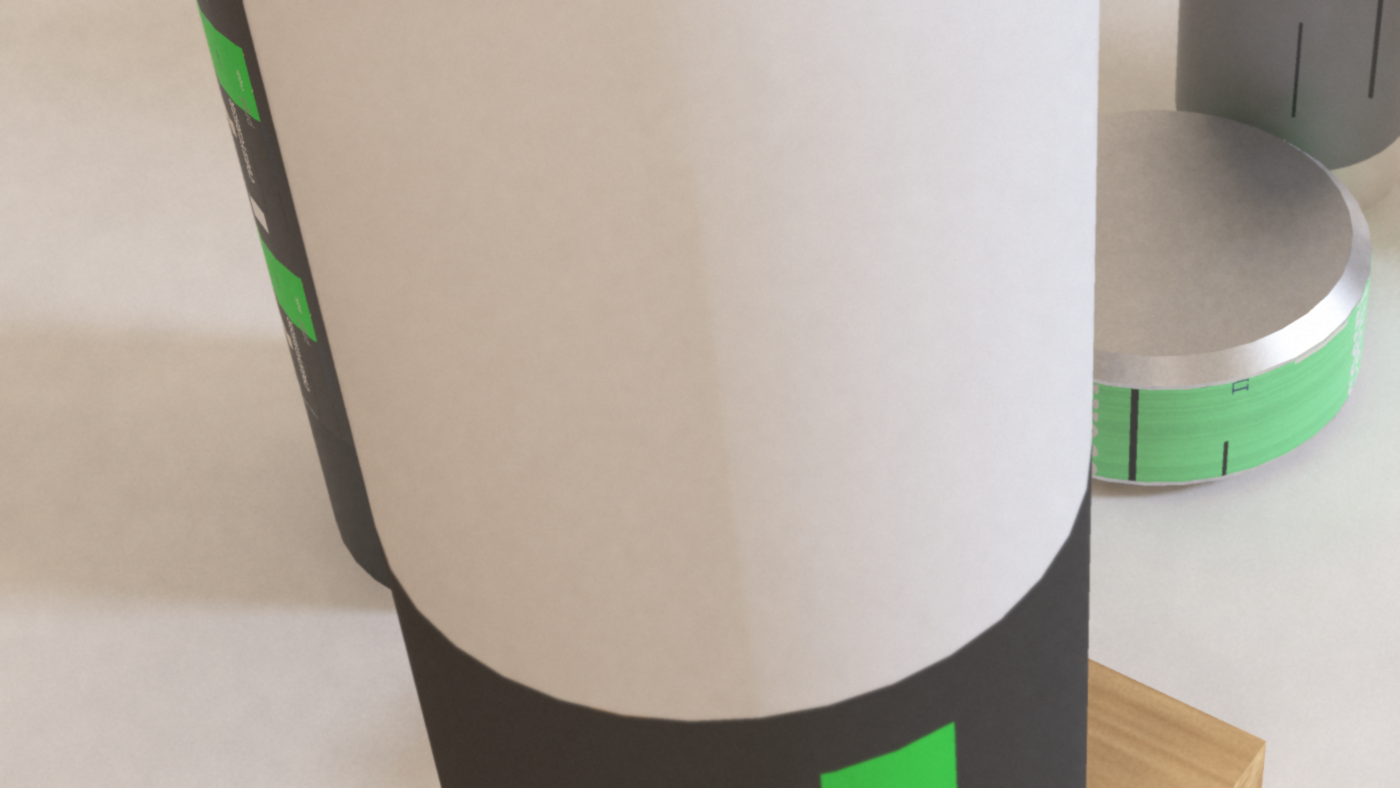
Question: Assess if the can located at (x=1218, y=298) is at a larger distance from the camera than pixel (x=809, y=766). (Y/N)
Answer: Y

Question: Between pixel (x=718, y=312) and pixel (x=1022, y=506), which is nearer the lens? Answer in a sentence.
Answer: Looking at pixel (x=1022, y=506) and pixel (x=718, y=312), the camera sits closer to pixel (x=718, y=312).

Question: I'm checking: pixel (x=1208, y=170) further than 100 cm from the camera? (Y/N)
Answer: N

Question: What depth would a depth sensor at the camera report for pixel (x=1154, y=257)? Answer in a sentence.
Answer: The camera's distance to pixel (x=1154, y=257) comes out to 52 cm.

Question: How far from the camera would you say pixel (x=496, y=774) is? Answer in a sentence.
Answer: The camera's distance to pixel (x=496, y=774) comes out to 31 cm.

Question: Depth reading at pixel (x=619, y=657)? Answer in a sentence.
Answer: Seen from the camera, pixel (x=619, y=657) lies at a depth of 28 cm.

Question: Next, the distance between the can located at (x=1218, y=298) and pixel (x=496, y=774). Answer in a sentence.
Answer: The estimated distance from pixel (x=496, y=774) to the can located at (x=1218, y=298) is 24 cm.

